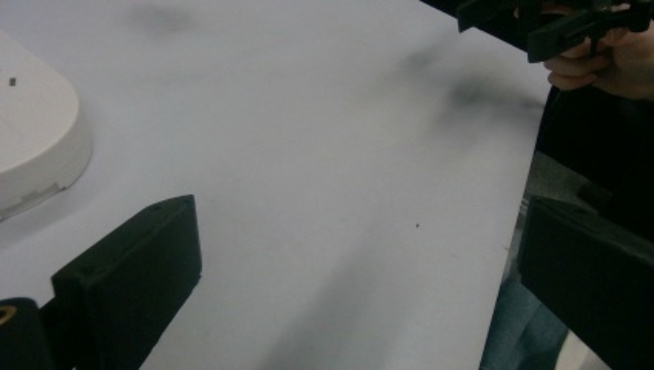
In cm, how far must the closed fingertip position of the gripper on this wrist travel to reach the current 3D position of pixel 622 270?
6.9

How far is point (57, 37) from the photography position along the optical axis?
0.25m

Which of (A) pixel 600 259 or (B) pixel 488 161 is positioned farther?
(B) pixel 488 161

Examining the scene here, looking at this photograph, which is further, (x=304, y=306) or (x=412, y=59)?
(x=412, y=59)

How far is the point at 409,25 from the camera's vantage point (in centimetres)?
44.6

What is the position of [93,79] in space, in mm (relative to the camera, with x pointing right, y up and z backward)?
(-163, 74, -231)

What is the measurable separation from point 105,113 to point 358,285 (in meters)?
0.19

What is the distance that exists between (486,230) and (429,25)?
1.128 ft

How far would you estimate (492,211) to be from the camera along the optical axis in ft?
0.82

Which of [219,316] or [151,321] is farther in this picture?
[219,316]

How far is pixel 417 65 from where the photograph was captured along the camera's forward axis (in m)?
0.38

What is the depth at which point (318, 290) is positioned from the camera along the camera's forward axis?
17.6cm

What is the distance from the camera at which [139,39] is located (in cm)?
27.3

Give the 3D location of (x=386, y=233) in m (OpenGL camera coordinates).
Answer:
(0.037, -0.030, -0.211)

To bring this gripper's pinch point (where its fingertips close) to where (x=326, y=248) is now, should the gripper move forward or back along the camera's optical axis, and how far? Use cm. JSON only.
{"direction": "forward", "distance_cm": 7.9}

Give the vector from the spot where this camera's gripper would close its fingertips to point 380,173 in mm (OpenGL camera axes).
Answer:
(29, 16, -133)

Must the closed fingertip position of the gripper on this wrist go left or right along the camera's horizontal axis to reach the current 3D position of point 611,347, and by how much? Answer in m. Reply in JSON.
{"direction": "right", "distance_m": 0.047}

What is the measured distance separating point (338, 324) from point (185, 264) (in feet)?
0.35

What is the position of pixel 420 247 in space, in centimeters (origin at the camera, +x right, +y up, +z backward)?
(5.9, -3.9, -21.2)

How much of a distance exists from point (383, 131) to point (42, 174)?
222mm

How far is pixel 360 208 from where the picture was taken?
0.22 metres

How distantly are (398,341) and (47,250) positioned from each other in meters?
0.17

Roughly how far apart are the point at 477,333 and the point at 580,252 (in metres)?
0.13

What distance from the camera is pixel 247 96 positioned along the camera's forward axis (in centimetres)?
26.2

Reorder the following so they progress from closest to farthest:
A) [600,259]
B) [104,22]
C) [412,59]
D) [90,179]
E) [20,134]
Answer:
[600,259] < [20,134] < [90,179] < [104,22] < [412,59]

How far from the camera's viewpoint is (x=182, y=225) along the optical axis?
0.08 m

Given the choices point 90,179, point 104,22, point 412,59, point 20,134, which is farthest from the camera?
point 412,59
